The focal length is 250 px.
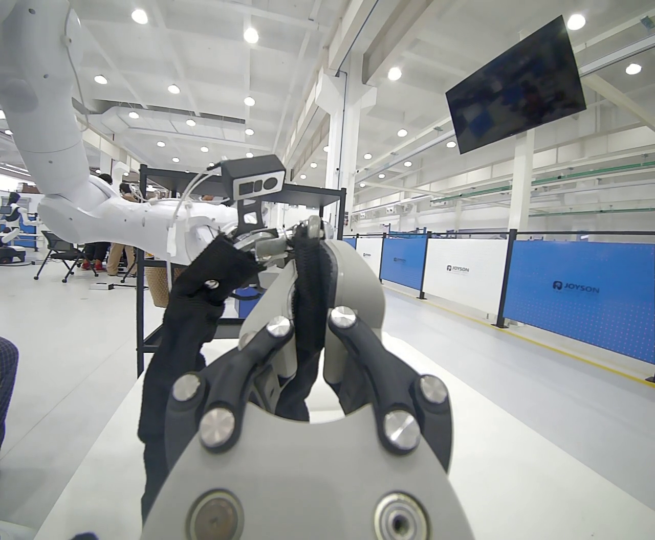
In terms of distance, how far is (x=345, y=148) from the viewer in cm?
310.4

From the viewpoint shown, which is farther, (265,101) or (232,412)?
(265,101)

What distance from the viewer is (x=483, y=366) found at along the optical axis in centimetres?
188.6

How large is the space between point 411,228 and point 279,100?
353.6 cm

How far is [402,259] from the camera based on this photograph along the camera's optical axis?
4082 mm

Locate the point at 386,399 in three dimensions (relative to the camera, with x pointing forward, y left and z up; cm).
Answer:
(6.4, -1.9, -3.6)

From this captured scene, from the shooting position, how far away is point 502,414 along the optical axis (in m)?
0.380

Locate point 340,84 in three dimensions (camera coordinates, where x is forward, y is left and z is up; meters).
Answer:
(3.019, -0.343, 2.294)

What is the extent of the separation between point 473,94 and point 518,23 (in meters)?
0.800

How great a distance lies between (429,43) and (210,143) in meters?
4.851

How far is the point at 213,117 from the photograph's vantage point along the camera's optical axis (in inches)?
195.32

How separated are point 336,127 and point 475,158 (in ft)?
9.172

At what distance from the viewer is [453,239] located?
337.1cm

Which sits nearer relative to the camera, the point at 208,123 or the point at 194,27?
the point at 194,27

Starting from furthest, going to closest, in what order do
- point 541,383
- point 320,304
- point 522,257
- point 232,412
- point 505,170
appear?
point 505,170 > point 522,257 > point 541,383 > point 320,304 > point 232,412

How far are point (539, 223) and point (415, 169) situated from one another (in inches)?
103.20

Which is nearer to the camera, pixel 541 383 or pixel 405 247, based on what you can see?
pixel 541 383

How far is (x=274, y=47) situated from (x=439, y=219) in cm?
408.3

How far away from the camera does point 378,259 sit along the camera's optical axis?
4565 mm

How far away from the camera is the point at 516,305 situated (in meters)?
2.652

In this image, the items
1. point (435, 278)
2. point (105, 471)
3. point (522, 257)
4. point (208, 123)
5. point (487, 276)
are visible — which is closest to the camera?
point (105, 471)

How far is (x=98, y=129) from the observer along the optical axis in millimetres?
4878

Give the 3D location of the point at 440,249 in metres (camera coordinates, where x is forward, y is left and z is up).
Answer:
(3.522, -1.865, 0.216)
